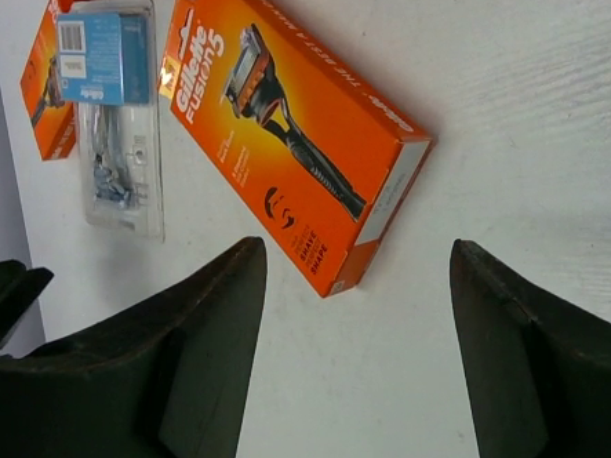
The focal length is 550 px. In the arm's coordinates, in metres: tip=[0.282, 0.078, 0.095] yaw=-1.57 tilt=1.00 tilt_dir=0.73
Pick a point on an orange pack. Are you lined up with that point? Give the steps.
Orange pack: pixel (316, 152)
Spot straight below the gripper: (522, 188)
Offset right in the image ≈ -0.095 m
Offset up in the image ≈ 0.006 m
Image right, in the arm's axes = (cos(yaw), sin(yaw)) = (cos(-1.57), sin(-1.57)) = (0.001, -1.000)
Image up, in the arm's axes = (-sin(yaw), cos(yaw)) = (1.000, 0.001)
Move = offset right × image right + offset up × image up = -0.095 × (0.001, -1.000) + 0.006 × (1.000, 0.001) = (0.006, 0.095) m
New position = tip + move = (0.282, 0.078) + (0.006, 0.095) = (0.288, 0.173) m
Length of the move = √(0.006² + 0.095²) = 0.095 m
Lined up (within 0.02 m)? 0.095 ≥ 0.02, so no
